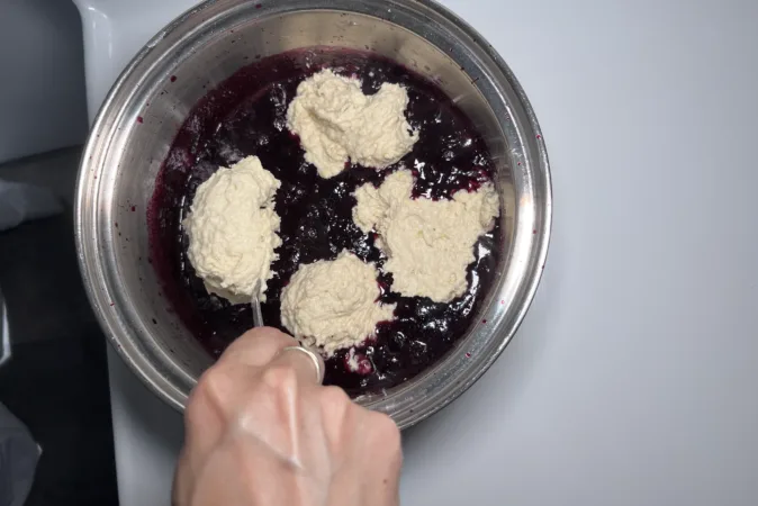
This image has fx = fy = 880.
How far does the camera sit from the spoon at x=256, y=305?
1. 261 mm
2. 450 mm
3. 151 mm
2. 450 mm
